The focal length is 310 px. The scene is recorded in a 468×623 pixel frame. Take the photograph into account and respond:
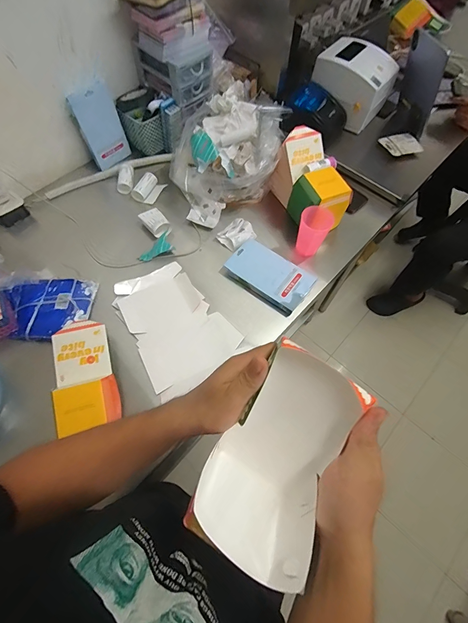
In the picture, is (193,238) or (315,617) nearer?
(315,617)

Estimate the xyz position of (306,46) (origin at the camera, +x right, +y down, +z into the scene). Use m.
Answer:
(0.287, -1.047, 1.237)

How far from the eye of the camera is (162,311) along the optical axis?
2.427 feet

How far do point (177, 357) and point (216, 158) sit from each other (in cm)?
51.0

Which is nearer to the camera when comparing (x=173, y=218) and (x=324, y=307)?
(x=173, y=218)

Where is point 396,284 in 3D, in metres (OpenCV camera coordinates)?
(0.806, -0.132, 1.567)

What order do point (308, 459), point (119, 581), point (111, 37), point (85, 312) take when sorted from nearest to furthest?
point (119, 581) < point (308, 459) < point (85, 312) < point (111, 37)

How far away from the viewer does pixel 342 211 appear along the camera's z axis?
2.673 ft

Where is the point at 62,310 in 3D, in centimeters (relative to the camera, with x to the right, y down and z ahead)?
(-39.3, -0.2, 71.7)

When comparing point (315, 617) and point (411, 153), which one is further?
point (411, 153)

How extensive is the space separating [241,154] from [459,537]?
1550 mm

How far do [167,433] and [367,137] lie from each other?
114.7 cm

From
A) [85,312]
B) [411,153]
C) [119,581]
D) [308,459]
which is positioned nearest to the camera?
[119,581]

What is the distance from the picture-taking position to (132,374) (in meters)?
0.759

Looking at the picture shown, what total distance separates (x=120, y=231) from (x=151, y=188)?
0.161m

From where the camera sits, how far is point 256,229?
88.4 cm

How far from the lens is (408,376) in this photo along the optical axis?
149.9cm

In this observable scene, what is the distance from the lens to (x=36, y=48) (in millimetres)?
746

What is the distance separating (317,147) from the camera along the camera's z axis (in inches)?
32.51

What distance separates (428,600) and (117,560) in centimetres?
141.1

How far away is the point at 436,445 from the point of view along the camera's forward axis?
132.6 centimetres

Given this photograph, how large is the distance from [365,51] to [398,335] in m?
1.183

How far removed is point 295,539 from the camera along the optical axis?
0.316m
